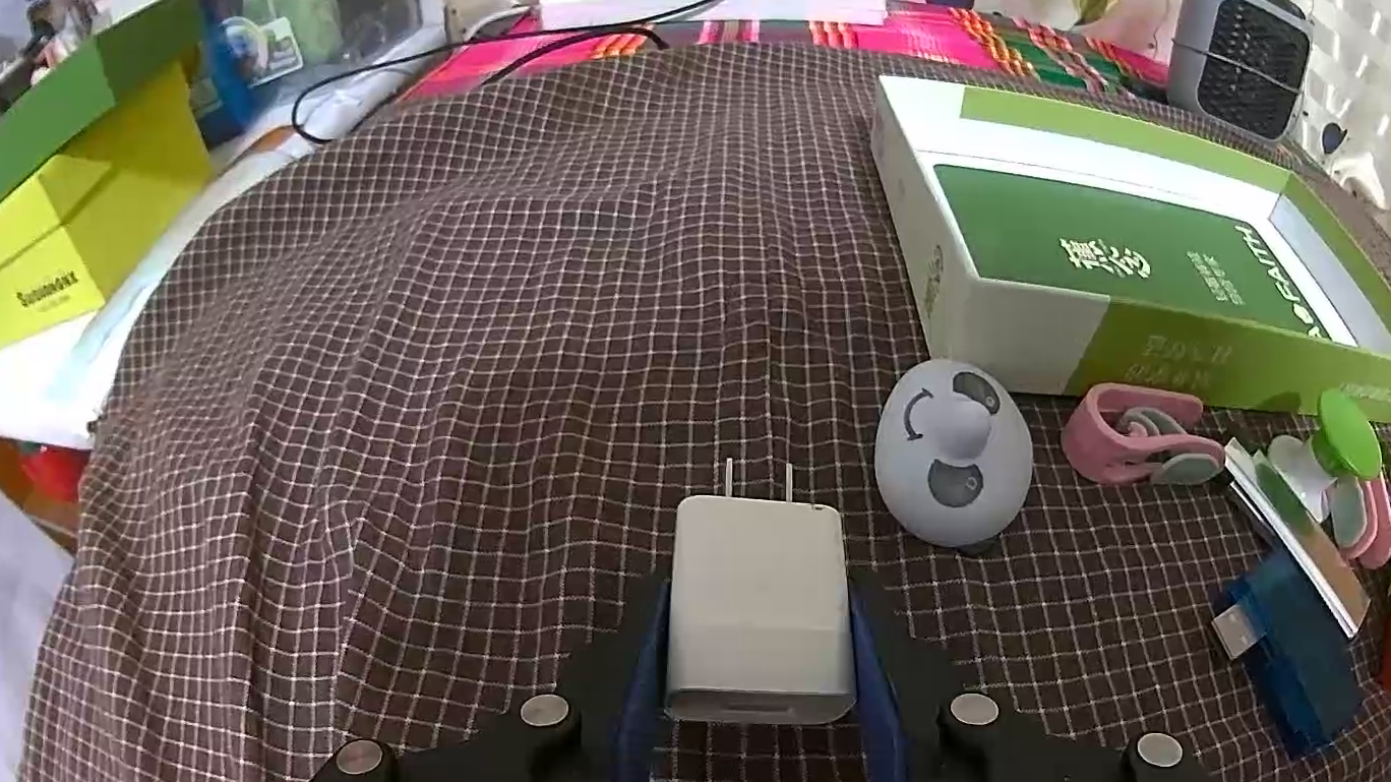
Question: Find the true width of the white charger plug.
Answer: 3.0 centimetres.

Question: How much distance separates the camera from the grey-blue egg-shaped gadget?
Answer: 12.8 centimetres.

Question: Which sits closer to the camera, the white charger plug or the power strip, in this frame?
Answer: The white charger plug.

